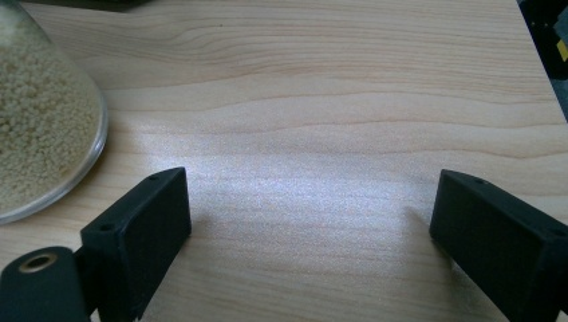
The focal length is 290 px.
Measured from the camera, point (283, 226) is 2.4 inches away.
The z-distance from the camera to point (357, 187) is 2.6 inches.
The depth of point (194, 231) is 2.4 inches.
